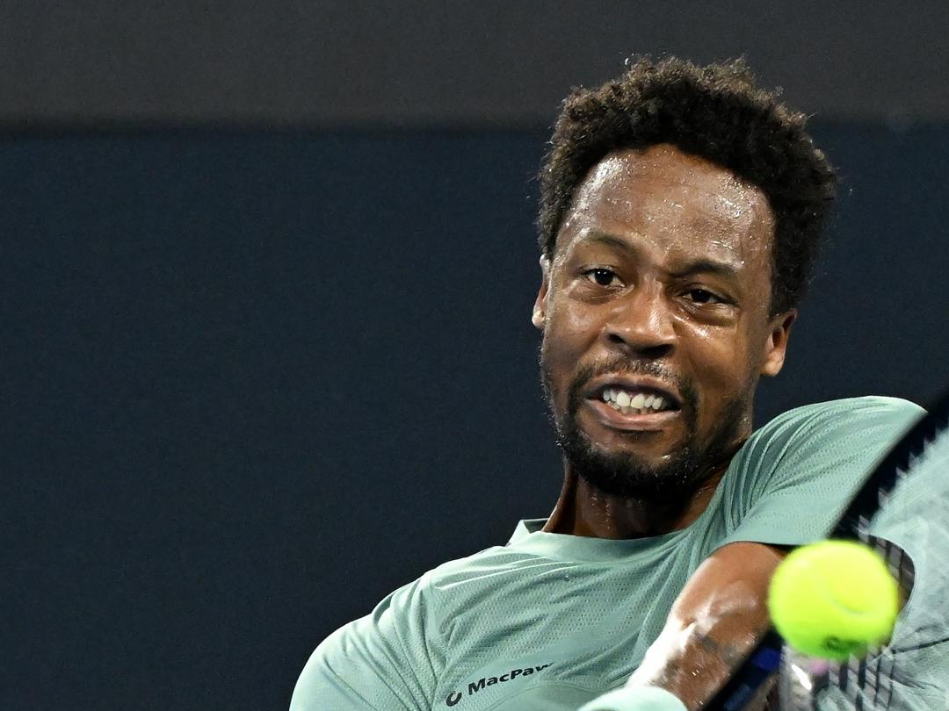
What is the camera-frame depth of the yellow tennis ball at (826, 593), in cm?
1086.8
